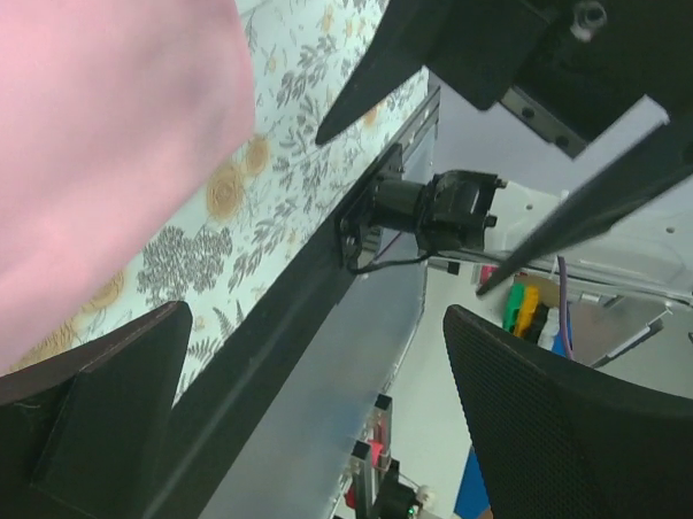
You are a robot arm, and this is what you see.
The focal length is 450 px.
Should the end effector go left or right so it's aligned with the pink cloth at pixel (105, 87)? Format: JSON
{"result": "left"}

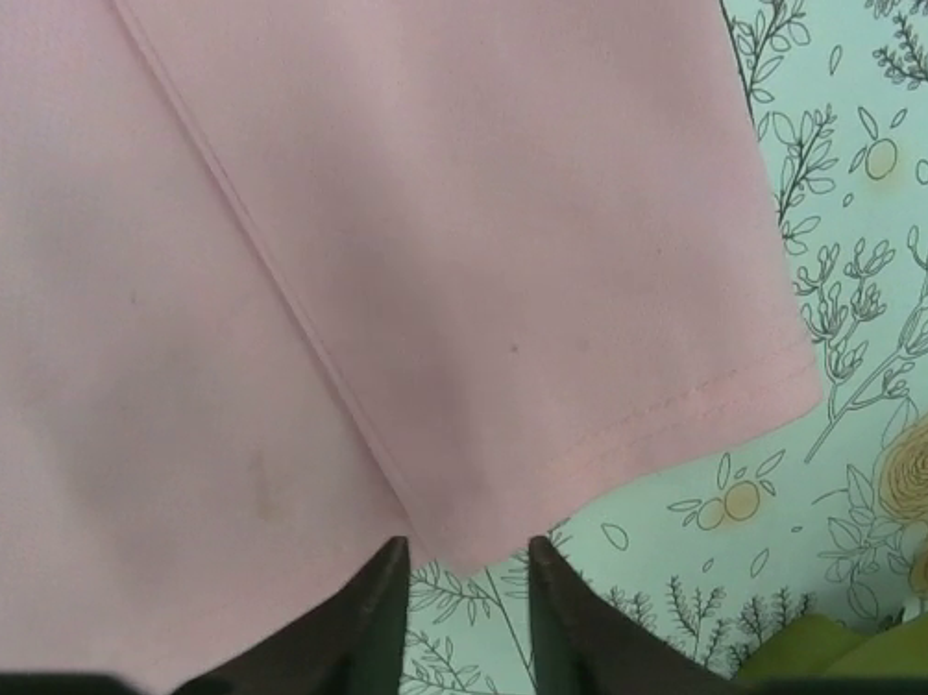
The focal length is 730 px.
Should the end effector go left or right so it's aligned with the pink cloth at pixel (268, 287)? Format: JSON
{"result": "left"}

